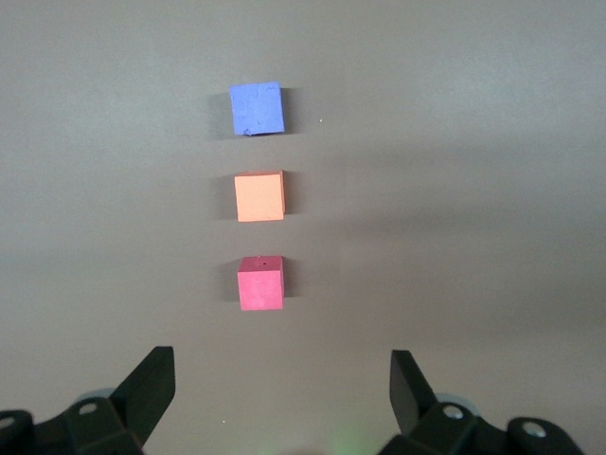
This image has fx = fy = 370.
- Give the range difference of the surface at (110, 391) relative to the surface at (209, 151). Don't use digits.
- Ten centimetres.
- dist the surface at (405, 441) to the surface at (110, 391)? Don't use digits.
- Sixty-eight centimetres.
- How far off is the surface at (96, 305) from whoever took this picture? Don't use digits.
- Fifty-eight centimetres.
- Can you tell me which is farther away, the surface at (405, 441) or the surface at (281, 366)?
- The surface at (281, 366).
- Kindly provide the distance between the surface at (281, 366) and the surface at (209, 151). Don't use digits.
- Thirty-seven centimetres.
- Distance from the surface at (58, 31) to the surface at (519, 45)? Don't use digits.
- Sixty-one centimetres.
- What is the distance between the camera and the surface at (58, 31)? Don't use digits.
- Forty-seven centimetres.
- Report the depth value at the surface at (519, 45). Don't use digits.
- Forty-nine centimetres.
